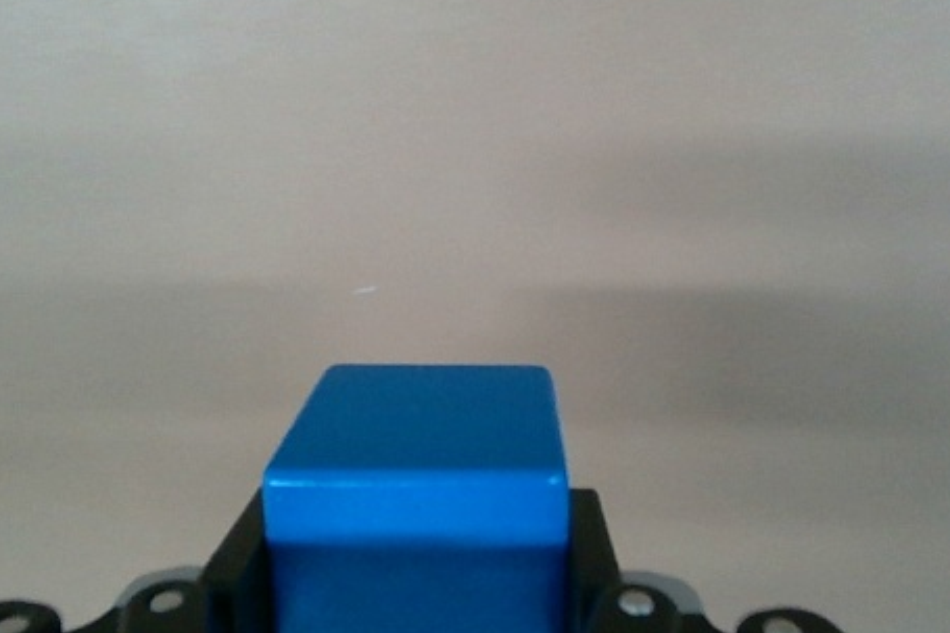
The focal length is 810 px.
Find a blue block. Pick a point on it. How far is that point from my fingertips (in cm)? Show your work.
Where the fingertips would meet: pixel (432, 533), depth ≈ 16.4 cm
Blue block: pixel (418, 477), depth ≈ 12.8 cm
Ahead = object depth - fingertip depth = 12.8 - 16.4 = -3.6 cm
Right of the fingertips ≈ 0.0 cm
Down from the fingertips ≈ -2.2 cm
Distance = sqrt(ahead^2 + right^2 + down^2) = sqrt((-3.6)^2 + 0.0^2 + (-2.2)^2) = 4.2 cm
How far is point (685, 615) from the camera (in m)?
0.121
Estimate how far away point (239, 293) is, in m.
0.344
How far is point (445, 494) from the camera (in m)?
0.128
